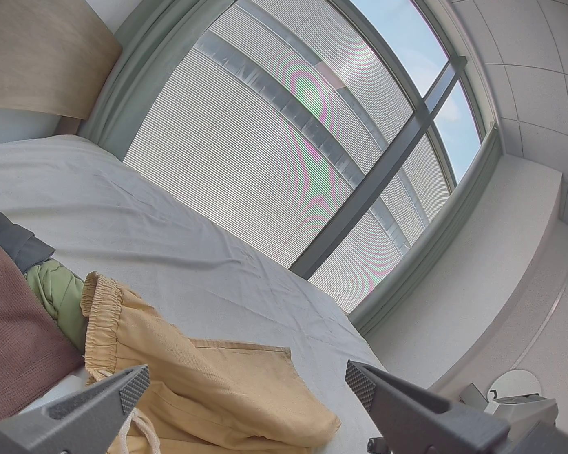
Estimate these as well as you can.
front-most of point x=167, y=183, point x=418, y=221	point x=167, y=183
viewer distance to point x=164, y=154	1.00m
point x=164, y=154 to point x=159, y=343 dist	1.12m
